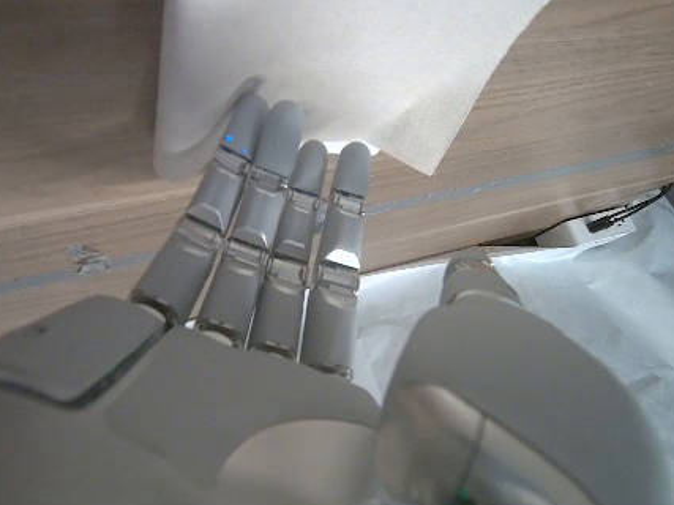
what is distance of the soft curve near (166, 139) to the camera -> ~15 cm
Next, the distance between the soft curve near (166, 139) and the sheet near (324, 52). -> ~7 cm
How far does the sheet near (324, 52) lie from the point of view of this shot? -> ~14 cm
